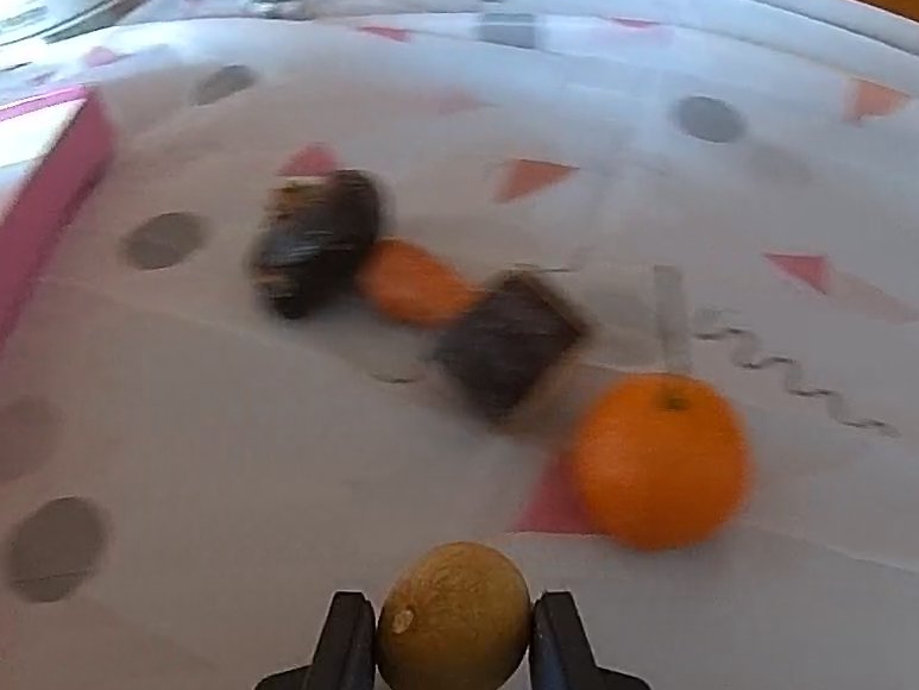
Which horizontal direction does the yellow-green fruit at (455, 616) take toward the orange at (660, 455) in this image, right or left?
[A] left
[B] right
B
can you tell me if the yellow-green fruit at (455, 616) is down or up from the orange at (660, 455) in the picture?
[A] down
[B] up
A
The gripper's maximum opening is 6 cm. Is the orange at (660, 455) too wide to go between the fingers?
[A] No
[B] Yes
A
